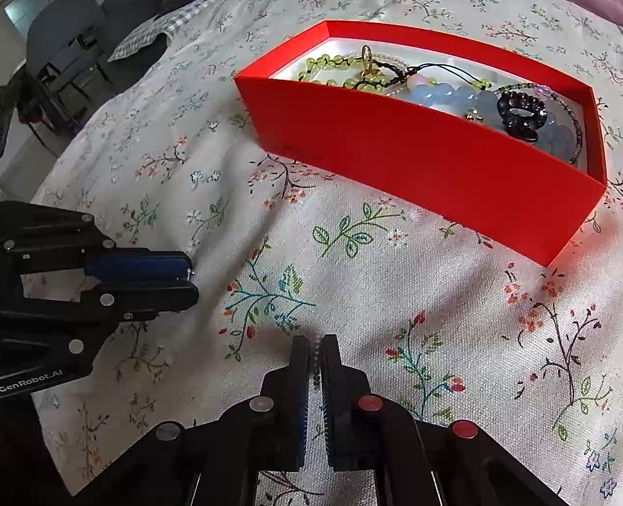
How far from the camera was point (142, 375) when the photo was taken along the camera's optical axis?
0.128 m

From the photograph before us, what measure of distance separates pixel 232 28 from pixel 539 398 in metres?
0.585

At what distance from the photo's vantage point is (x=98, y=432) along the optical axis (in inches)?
4.49

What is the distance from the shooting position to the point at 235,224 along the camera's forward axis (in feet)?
0.525

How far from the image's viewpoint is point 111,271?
13.1cm

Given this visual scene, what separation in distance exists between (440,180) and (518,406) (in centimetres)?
9.7

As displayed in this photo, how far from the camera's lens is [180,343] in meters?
0.134

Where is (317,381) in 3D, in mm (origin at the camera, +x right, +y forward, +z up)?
(2, 115, -52)

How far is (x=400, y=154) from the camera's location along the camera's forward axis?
12.0cm

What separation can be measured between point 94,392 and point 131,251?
8.6 centimetres

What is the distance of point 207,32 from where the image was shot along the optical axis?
0.440m

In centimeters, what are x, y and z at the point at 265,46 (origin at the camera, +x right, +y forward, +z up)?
(-5.1, 27.5, 22.5)

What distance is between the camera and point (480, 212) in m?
0.115

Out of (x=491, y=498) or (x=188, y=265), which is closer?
(x=491, y=498)

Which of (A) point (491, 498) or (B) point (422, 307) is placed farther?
(B) point (422, 307)

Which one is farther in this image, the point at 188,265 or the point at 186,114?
the point at 186,114

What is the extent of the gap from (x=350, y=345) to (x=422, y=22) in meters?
0.311
